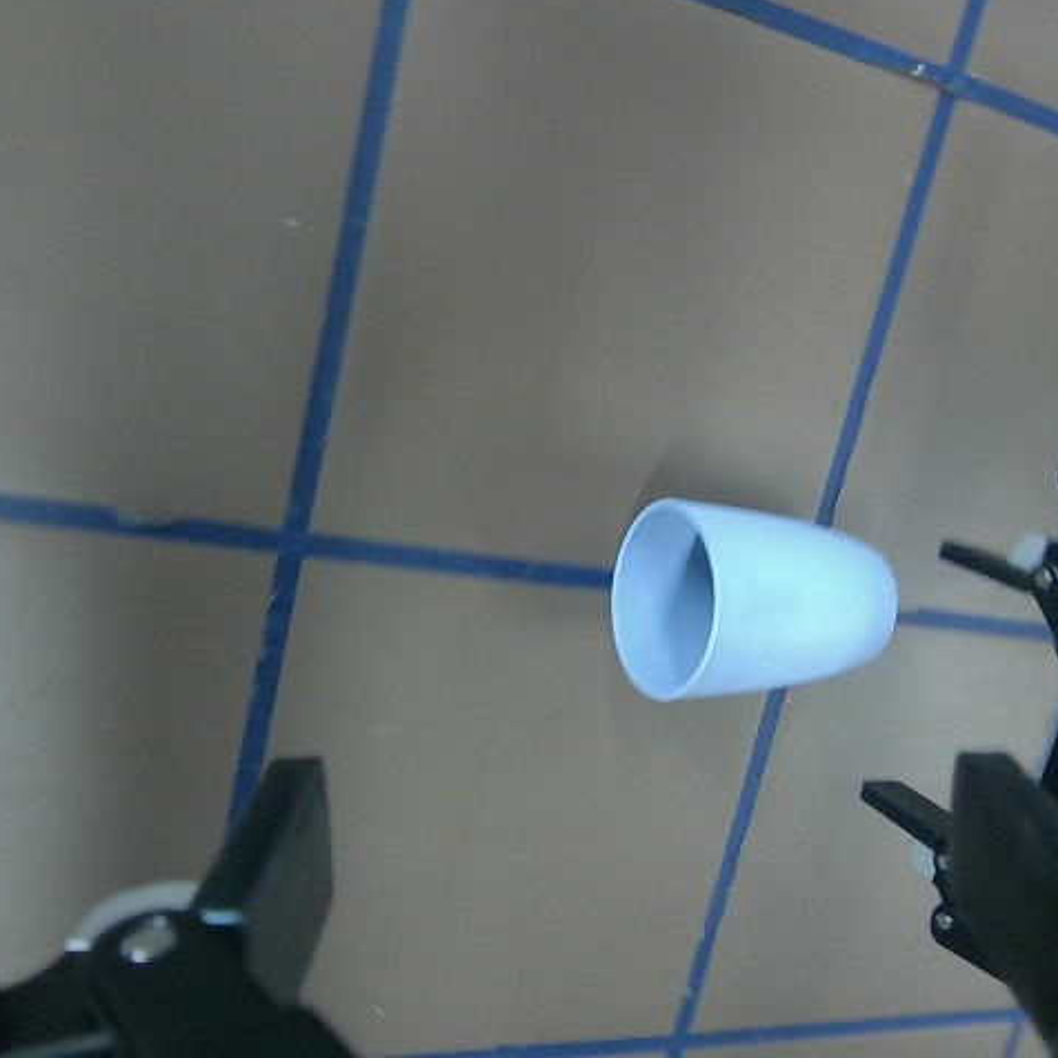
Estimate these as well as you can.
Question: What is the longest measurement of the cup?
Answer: 12.2cm

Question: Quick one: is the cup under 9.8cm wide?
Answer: yes

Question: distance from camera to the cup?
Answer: 39.2cm

